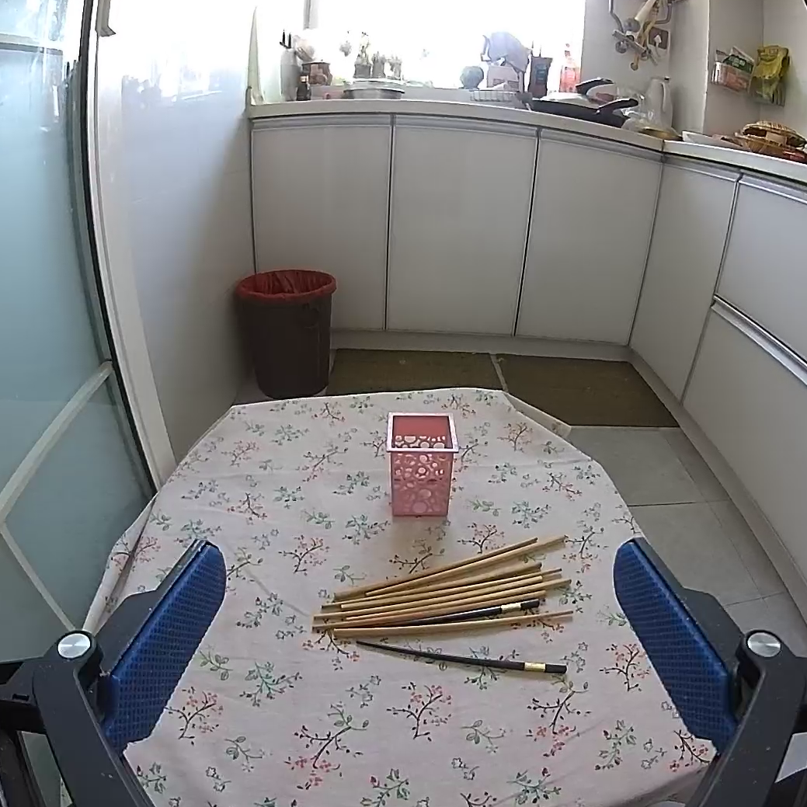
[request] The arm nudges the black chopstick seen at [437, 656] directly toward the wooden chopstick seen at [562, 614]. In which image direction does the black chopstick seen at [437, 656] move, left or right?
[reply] right
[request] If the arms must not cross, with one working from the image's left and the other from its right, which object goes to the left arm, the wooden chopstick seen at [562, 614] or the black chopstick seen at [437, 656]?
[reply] the black chopstick
